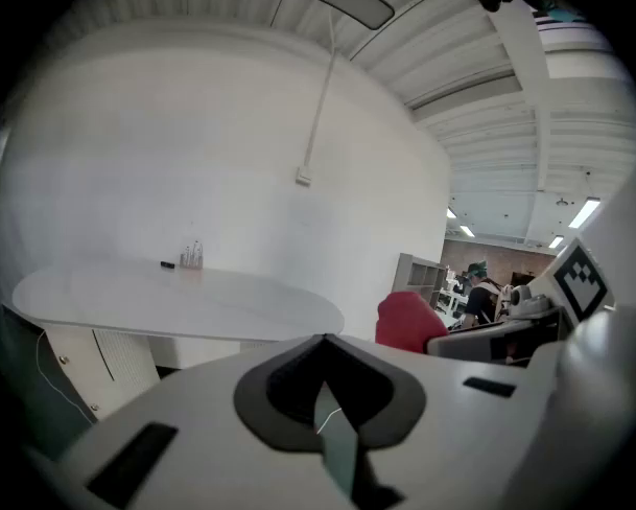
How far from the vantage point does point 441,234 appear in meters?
1.587

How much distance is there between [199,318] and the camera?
0.325m

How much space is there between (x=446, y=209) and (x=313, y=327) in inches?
83.96

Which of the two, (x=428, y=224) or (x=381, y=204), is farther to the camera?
(x=428, y=224)

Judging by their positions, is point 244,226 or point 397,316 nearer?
point 397,316

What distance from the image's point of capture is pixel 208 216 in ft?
2.182

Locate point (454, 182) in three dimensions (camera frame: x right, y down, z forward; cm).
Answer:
(231.4, -126.3, 204.5)

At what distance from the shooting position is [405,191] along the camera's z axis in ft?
3.964

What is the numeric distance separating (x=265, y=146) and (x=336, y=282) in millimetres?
907

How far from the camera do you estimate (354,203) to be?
1.001 m

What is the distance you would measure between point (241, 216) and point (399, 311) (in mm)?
786

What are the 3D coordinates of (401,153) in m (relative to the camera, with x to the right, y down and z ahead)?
(0.716, -0.890, 1.140)

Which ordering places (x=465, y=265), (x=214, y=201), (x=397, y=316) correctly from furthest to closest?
(x=465, y=265) > (x=214, y=201) > (x=397, y=316)

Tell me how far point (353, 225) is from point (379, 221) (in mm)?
248

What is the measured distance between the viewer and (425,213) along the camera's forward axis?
1.381 metres

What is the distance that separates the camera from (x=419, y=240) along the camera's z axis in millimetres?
1379

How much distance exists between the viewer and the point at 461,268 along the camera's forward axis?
3804 mm

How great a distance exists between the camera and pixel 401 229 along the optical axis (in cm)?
123.9

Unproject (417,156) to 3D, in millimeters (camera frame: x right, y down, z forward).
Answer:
(953, -969, 1240)

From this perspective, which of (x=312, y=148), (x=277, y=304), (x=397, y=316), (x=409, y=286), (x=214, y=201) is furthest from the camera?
(x=409, y=286)

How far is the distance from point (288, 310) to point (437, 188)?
1957 millimetres

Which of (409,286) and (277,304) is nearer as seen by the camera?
(277,304)

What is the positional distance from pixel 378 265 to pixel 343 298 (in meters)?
0.383
